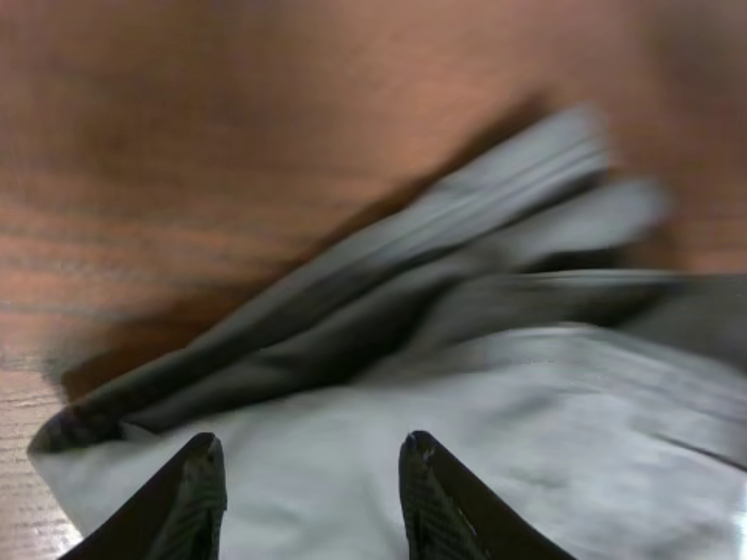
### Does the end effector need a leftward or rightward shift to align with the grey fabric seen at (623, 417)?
right

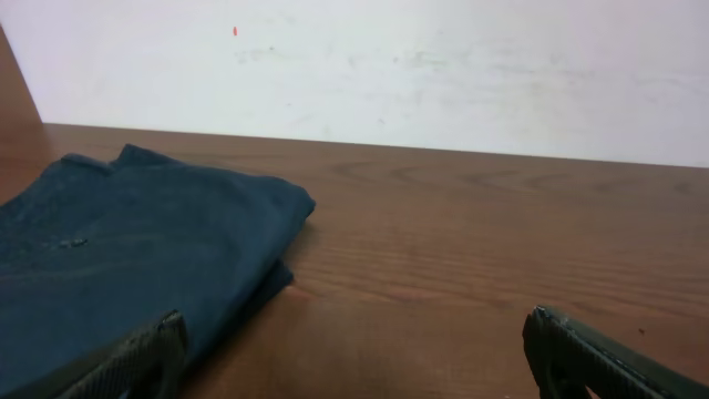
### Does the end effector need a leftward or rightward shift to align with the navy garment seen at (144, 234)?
left

